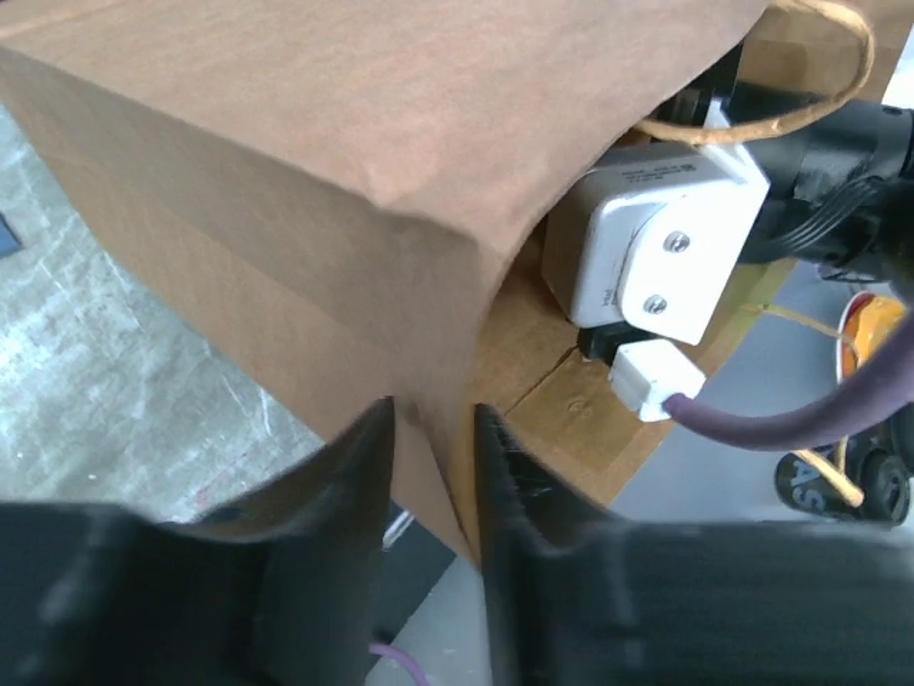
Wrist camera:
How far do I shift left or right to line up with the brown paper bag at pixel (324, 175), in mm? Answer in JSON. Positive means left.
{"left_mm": 20}

